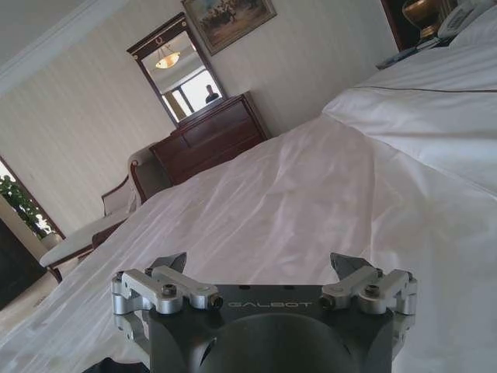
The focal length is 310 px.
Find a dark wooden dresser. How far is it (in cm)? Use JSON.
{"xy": [216, 135], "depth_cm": 309.9}
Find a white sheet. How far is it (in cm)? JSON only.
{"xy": [262, 217], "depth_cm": 70.8}
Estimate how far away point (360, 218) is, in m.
0.509
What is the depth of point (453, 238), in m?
0.376
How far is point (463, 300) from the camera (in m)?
0.295
